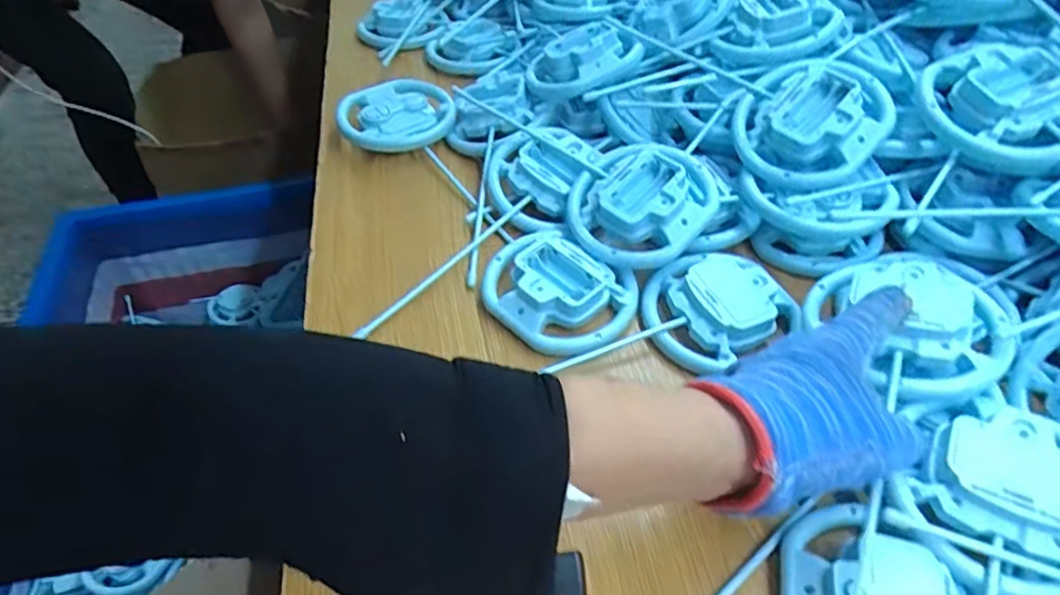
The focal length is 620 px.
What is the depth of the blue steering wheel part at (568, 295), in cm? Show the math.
Edges: (490, 260), (624, 332)
Physical span ≈ 10.1 cm
Apparent span = sqrt((624 - 490)^2 + (332 - 260)^2) = 152 px
Distance = focal length * physical span / apparent span = 620 * 10.1 / 152 = 41.2 cm
